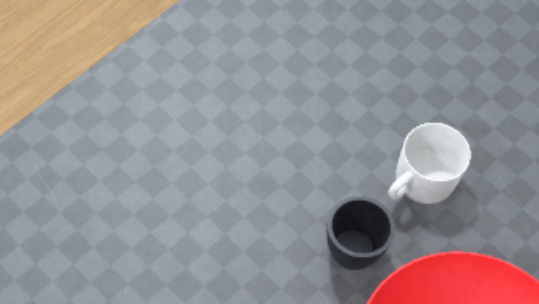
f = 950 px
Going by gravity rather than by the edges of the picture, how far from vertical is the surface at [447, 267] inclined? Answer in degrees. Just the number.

31

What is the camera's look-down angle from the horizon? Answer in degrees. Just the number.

61

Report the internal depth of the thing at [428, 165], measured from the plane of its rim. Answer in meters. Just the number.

0.055

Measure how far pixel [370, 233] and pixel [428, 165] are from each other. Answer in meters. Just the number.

0.115

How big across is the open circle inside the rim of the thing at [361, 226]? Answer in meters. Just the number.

0.063

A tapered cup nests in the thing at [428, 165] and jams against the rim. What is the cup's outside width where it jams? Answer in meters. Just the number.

0.071

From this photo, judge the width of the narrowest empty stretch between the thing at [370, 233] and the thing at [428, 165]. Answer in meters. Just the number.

0.029

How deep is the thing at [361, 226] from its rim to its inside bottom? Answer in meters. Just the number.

0.059

